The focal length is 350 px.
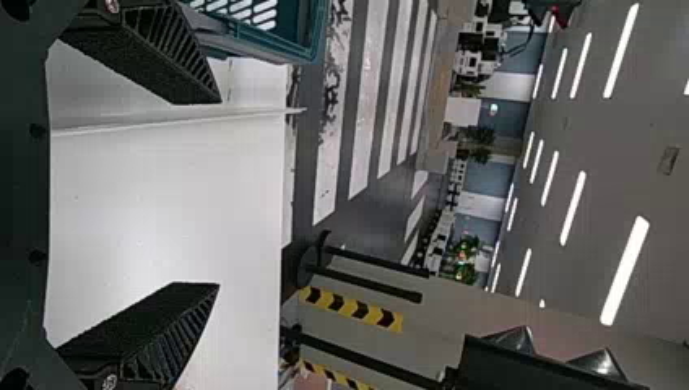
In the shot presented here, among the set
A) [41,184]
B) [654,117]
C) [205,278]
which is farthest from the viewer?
[654,117]

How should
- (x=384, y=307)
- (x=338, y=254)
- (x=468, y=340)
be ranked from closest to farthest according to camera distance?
(x=468, y=340)
(x=384, y=307)
(x=338, y=254)

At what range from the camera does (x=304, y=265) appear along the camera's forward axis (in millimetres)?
2591

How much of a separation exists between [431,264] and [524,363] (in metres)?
8.088

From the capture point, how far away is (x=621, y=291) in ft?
11.365

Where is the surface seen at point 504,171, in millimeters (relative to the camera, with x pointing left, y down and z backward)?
(-6111, -839, -13438)

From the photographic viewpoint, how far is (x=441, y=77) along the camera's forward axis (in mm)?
6782

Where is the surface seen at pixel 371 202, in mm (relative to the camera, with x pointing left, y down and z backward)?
(-311, 105, -4141)

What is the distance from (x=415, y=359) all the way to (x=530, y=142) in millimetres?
11106

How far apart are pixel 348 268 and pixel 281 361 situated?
96.7 cm

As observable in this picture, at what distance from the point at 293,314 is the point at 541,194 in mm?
7521

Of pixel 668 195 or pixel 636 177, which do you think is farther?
pixel 636 177

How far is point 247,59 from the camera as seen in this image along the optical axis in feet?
1.521

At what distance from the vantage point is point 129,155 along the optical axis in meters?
0.336

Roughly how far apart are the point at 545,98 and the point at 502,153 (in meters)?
3.197

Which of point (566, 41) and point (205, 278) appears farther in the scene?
point (566, 41)

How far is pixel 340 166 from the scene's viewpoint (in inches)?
116.71

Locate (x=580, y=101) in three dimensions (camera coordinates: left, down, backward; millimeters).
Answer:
(-4467, -1739, -6606)

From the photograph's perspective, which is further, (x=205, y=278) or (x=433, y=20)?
(x=433, y=20)

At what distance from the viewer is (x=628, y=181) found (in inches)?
153.71

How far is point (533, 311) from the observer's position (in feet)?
8.835

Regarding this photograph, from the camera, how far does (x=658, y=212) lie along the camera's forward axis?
10.352 ft

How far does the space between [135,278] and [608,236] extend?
500.9 cm
